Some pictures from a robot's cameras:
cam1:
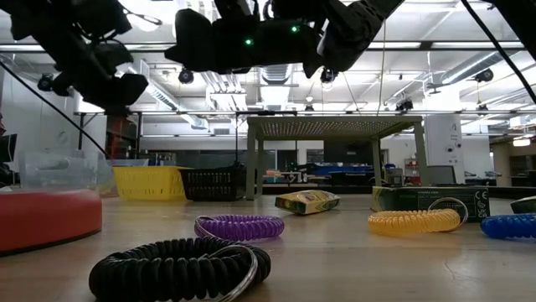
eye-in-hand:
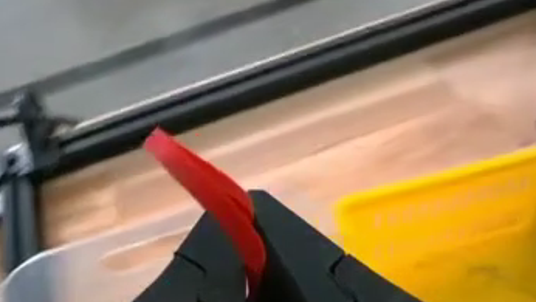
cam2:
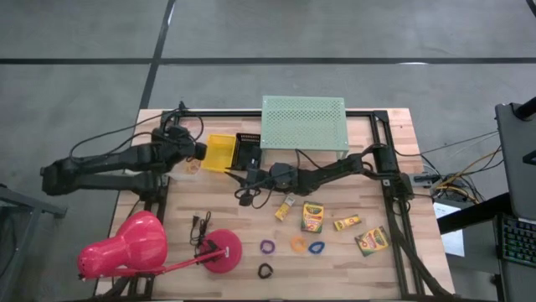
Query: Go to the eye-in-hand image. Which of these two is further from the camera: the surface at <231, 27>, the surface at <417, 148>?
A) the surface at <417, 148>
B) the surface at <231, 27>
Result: B
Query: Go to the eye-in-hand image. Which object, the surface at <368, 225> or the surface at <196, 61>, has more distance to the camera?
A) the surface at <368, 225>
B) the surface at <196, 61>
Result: B
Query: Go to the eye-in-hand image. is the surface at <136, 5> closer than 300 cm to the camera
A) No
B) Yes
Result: B
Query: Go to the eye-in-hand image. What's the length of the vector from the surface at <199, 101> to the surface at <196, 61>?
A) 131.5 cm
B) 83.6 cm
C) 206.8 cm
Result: A
